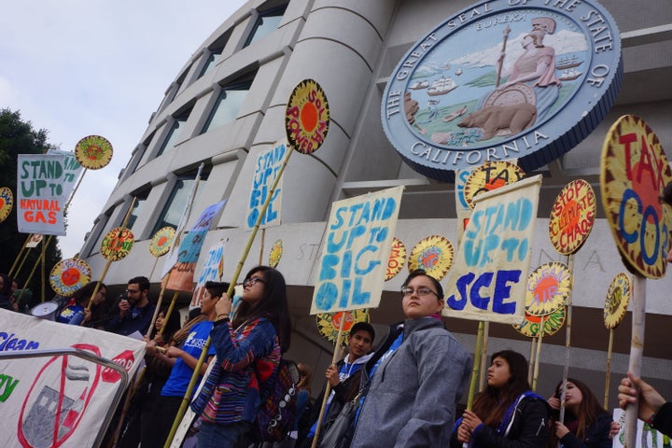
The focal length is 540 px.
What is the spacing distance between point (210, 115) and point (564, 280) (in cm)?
1275

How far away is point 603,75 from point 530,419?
7.14 metres

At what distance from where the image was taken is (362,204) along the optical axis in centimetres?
430

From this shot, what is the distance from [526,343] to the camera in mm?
10203

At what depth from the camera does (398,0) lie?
555 inches

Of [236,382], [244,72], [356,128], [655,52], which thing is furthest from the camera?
[244,72]

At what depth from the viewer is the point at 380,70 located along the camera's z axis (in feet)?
43.4

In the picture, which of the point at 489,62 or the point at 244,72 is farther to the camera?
the point at 244,72

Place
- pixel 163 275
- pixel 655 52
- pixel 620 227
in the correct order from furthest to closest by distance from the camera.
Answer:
pixel 655 52 → pixel 163 275 → pixel 620 227

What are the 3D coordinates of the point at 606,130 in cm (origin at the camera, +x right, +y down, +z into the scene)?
(525, -182, 1054)

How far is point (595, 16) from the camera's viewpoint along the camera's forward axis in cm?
922

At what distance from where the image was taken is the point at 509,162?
5.28 meters

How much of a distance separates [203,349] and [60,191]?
223 inches

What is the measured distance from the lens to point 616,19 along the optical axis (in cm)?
1134

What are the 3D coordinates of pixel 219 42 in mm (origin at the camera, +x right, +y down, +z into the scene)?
(-4176, -6524, 19500)

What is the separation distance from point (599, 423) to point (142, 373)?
11.9ft

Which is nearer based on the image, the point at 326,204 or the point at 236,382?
the point at 236,382

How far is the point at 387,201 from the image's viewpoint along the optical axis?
407cm

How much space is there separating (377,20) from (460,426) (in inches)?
480

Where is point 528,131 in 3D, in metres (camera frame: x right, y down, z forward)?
(3.11, -1.50, 8.77)

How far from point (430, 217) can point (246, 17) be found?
1004 cm

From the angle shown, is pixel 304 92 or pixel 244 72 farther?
pixel 244 72

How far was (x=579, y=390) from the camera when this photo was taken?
406 centimetres
